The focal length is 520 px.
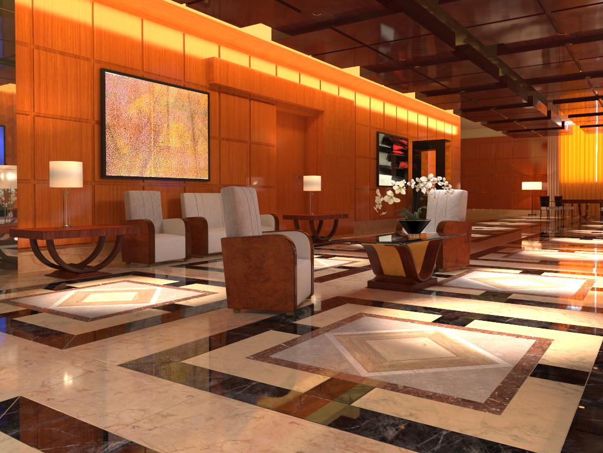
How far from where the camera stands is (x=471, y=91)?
39.5 feet

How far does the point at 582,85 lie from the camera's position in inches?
446

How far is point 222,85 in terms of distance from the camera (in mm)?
8746

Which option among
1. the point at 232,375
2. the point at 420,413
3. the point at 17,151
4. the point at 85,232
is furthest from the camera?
the point at 17,151

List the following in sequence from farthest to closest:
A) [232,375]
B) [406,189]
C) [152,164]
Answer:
1. [406,189]
2. [152,164]
3. [232,375]

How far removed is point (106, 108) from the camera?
6950 millimetres

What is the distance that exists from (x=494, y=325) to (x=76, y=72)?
5778mm

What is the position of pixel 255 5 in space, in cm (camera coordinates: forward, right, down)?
(656, -57, -251)

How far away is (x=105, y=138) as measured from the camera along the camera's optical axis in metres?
6.94

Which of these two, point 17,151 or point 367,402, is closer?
point 367,402

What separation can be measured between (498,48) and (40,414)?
8.86 metres

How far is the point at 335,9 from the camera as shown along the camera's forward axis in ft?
22.9

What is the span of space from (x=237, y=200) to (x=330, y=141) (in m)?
7.71

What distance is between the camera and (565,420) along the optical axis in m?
2.05

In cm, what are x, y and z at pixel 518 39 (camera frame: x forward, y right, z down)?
(802, 334, -255)

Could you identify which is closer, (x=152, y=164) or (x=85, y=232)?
(x=85, y=232)

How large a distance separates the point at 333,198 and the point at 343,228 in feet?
2.71

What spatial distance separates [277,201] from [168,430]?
29.1ft

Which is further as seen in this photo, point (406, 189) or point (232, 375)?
point (406, 189)

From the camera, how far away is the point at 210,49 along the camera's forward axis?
8633mm

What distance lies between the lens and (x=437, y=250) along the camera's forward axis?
5.24 meters

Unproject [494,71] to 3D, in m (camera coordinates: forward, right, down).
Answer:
(10.67, 3.94, -2.73)

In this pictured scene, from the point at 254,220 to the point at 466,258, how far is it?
3178 mm
